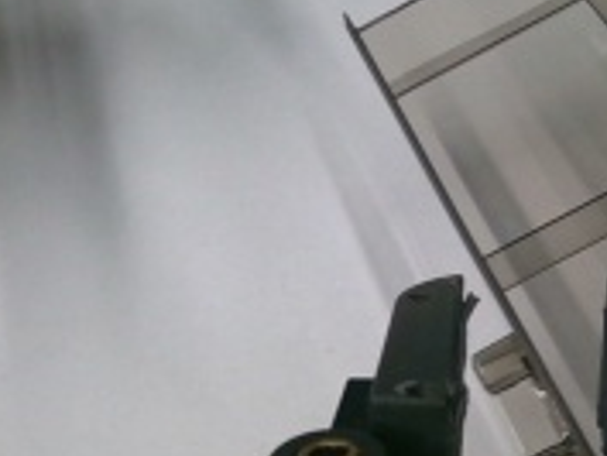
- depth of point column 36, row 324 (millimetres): 257
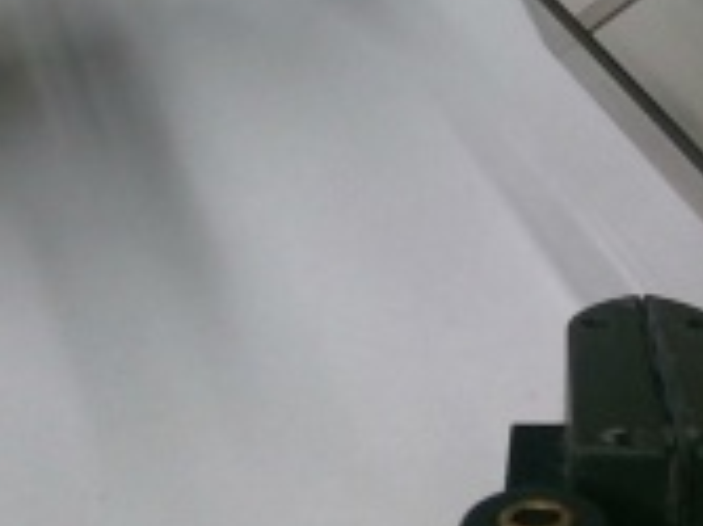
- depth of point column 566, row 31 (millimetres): 165
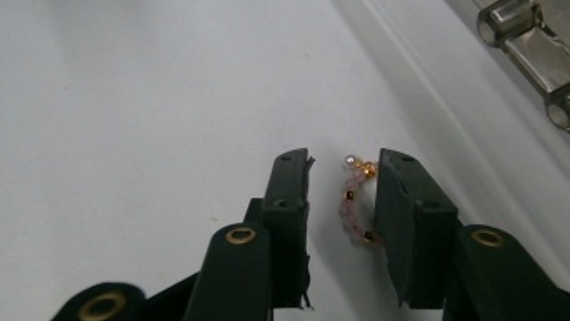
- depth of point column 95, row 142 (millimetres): 146
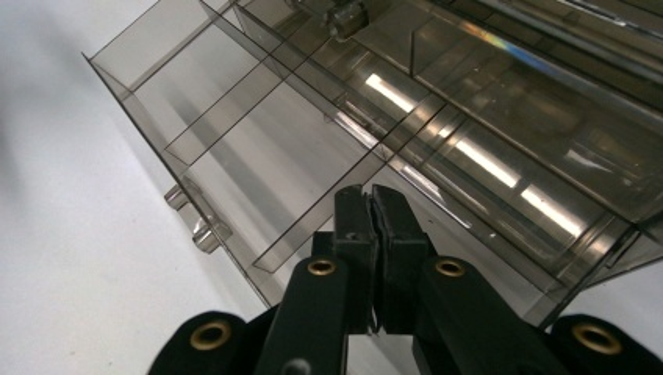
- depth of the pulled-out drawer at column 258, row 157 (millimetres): 196
